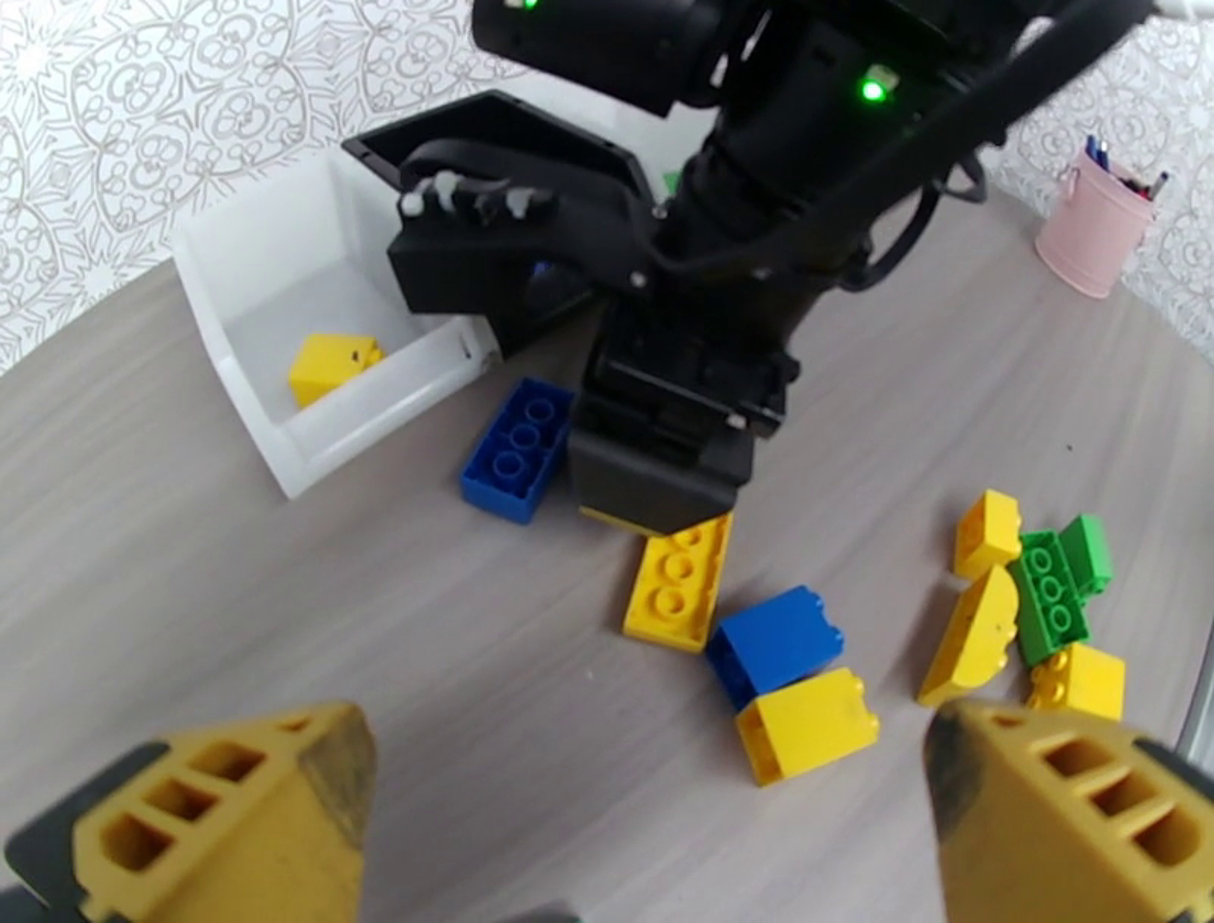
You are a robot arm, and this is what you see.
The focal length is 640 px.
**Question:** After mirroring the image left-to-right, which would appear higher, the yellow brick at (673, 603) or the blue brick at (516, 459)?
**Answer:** The blue brick

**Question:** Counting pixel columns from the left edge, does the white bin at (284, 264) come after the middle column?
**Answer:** No

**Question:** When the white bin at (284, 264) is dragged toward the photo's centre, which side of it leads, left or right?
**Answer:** Right

